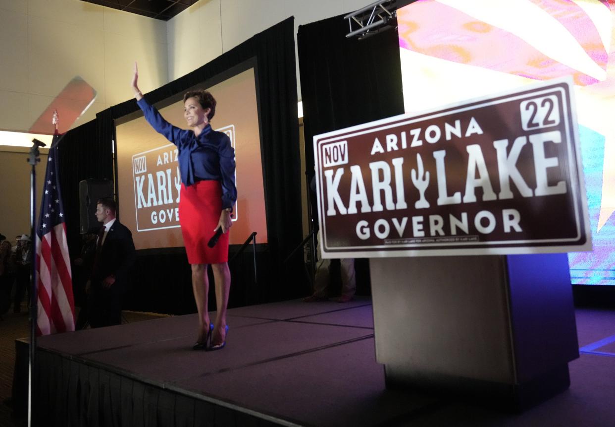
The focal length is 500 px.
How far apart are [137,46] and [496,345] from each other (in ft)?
29.9

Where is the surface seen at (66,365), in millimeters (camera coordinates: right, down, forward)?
(-1190, 751, 2465)

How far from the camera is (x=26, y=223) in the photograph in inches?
347

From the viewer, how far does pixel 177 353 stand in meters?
2.39

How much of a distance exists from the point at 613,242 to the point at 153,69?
8020 millimetres

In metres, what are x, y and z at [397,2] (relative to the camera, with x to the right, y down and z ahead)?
(0.78, -1.82, 4.31)

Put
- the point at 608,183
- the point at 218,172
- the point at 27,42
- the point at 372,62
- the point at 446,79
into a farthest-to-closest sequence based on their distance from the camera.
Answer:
the point at 27,42, the point at 372,62, the point at 446,79, the point at 608,183, the point at 218,172

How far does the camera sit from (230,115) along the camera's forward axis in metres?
5.84

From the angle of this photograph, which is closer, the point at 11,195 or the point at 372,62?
the point at 372,62

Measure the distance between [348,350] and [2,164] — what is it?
8485mm

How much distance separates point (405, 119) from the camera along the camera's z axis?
1.27 m

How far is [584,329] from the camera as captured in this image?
2629 millimetres

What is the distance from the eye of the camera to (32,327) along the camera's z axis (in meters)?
2.08

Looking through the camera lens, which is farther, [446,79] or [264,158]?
[264,158]

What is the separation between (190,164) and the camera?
2412 millimetres

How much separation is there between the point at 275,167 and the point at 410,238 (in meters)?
4.11

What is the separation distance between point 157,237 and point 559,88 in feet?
21.3

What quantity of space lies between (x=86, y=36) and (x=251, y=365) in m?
8.34

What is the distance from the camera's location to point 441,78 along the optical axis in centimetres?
410

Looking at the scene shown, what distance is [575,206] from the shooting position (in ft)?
3.33

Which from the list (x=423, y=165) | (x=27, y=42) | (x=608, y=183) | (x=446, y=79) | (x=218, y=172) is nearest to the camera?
(x=423, y=165)

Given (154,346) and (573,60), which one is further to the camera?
(573,60)

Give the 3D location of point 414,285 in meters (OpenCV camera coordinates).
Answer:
(0.30, 0.20, 1.40)
